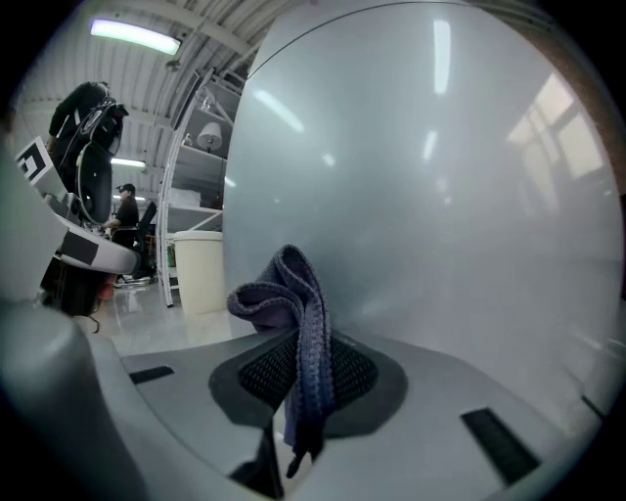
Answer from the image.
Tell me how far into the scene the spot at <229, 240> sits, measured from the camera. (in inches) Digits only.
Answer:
7.8
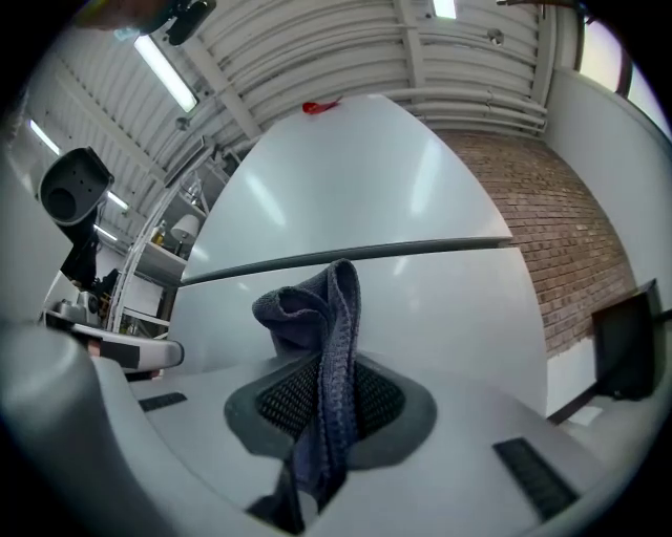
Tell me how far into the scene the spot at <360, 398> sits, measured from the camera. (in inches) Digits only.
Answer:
3.0
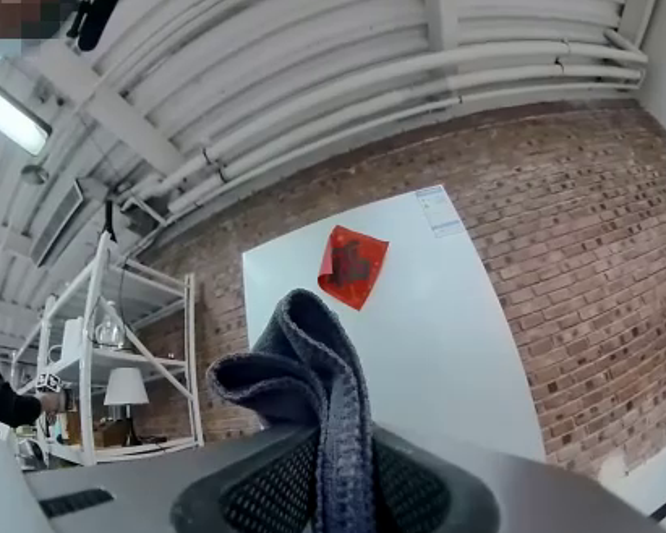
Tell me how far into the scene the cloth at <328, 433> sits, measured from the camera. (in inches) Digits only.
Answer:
3.2
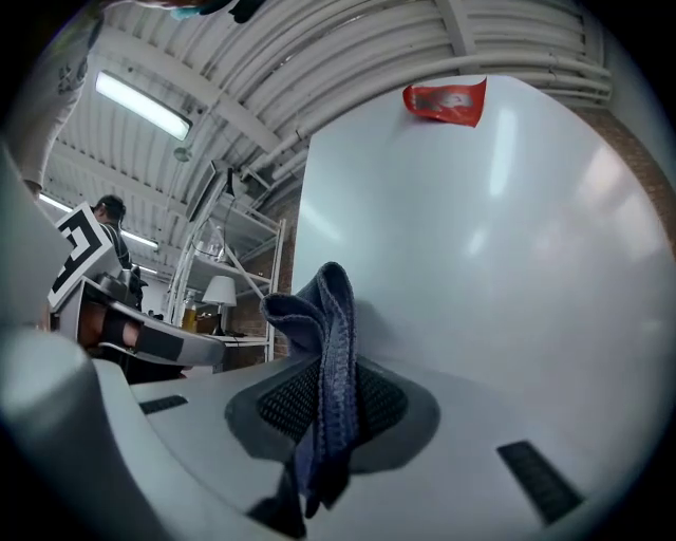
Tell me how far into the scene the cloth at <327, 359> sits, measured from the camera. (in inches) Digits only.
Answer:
3.5
